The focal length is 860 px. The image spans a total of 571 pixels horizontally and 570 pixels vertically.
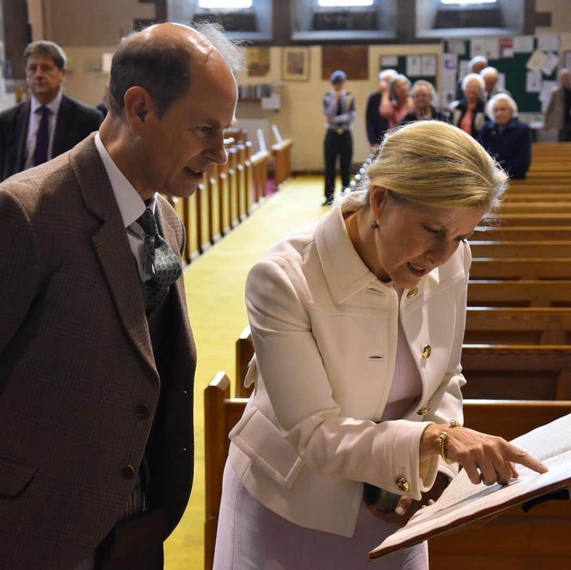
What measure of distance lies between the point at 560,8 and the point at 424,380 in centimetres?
1512

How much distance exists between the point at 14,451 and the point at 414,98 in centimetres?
782

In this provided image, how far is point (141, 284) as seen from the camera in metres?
1.36

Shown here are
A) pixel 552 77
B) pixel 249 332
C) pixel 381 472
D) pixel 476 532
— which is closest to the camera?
pixel 381 472

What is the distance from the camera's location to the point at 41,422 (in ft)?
4.15

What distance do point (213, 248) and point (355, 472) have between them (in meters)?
7.06

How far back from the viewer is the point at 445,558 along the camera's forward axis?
230 cm

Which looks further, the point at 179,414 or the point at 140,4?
the point at 140,4

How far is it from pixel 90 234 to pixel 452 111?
1013cm

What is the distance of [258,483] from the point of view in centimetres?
158

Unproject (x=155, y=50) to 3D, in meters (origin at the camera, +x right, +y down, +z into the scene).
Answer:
(-0.20, -0.36, 1.33)

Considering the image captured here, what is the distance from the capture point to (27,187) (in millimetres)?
1241

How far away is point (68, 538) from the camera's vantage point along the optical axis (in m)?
1.30

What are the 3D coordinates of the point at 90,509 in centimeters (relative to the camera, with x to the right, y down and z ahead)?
(-30, 35, 132)

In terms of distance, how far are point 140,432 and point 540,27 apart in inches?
605

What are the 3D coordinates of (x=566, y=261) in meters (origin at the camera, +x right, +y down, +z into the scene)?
(1.31, -0.11, 3.98)

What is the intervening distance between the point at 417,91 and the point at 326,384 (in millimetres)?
7438

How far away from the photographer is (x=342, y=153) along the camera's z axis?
11188mm

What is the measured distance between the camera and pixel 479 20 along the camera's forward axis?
15.6 metres

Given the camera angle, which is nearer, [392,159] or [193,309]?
[392,159]

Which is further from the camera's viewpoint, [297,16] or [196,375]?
[297,16]

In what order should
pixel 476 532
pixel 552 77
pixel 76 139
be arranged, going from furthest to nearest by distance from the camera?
pixel 552 77, pixel 76 139, pixel 476 532

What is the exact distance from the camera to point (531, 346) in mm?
2713
